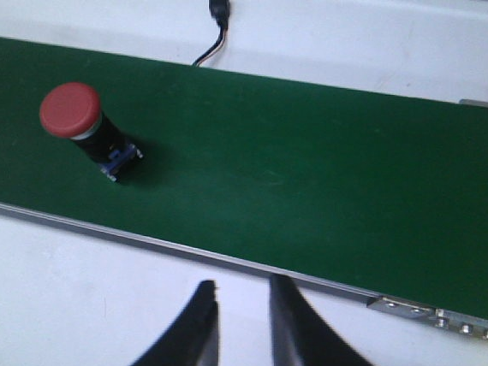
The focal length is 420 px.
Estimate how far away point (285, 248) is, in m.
0.286
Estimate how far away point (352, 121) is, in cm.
31.1
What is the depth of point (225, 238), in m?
0.293
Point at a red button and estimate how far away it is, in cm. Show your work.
Position in the image: (71, 107)
Opposite edges: (39, 109), (100, 109)
Apparent span = 100 - 39 = 61 px
Physical span ≈ 3.4 cm
Depth = focal length * physical span / apparent span = 420 * 3.4 / 61 = 23.4 cm
